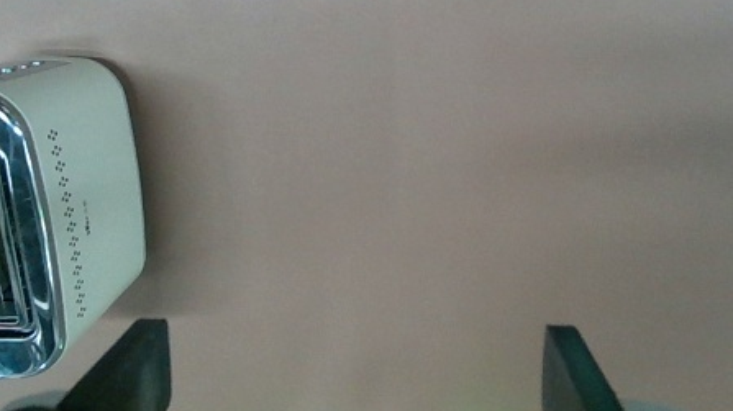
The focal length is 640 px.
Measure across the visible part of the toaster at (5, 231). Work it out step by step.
Physical span ≈ 27.2 cm
Edge pixels: (5, 63), (5, 377)
Span in pixels = 377 - 63 = 314 px
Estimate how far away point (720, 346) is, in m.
0.671
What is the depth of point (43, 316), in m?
0.524
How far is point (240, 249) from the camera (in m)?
0.680
